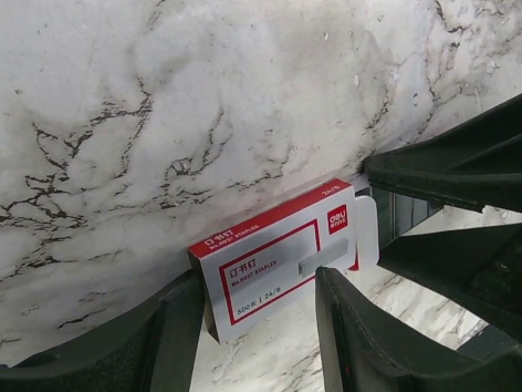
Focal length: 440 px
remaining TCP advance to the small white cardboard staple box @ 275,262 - 0.8 cm.
